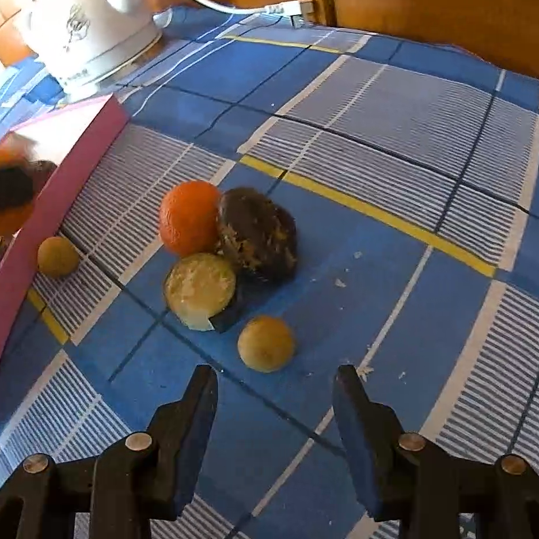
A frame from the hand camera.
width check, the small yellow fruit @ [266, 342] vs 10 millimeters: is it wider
Yes
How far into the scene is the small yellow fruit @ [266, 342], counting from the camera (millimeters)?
About 139 millimeters
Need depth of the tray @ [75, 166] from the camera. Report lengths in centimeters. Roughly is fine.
About 23 centimeters
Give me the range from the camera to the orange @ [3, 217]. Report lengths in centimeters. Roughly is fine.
About 11 centimeters
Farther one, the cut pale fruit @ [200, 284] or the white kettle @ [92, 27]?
The white kettle
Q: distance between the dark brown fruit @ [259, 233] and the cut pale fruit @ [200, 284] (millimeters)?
About 35 millimeters
